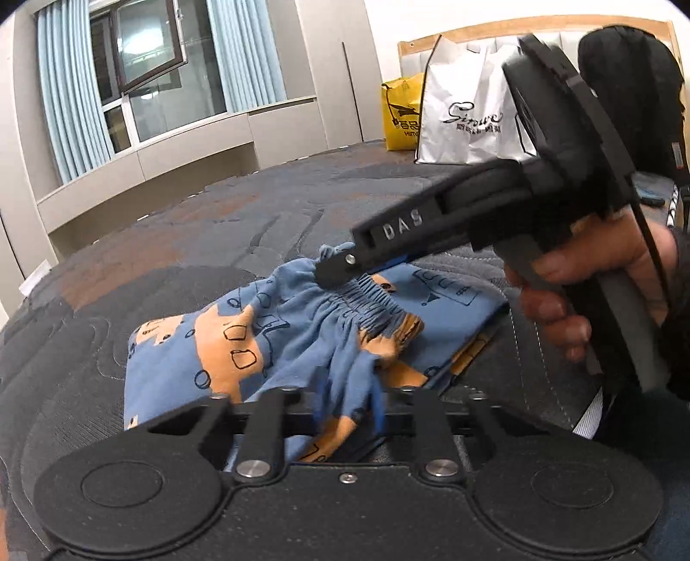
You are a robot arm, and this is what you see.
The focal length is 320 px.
Q: The spot at (446, 96) further away than the spot at (249, 139)? Return a boolean.
A: False
Q: Where along the depth axis is the spot at (277, 244), counting from the camera, in centimeters? Leave out the unit.
A: 44.8
Q: Distance, the spot at (277, 244) to the spot at (249, 139), in centimeters? Leave out the unit.
A: 159.1
Q: Can you tell how far the spot at (330, 93) is from the camera, in centimeters? Leave out the unit.
A: 181.7
Q: Tell me how far into the scene the spot at (224, 226) sits, measured from the camera. In centimeters, please. Leave out the unit.
A: 60.7
Q: Roughly how much farther back than the spot at (607, 329) is the spot at (342, 32), in centimeters? Leave out the unit.
A: 154.5
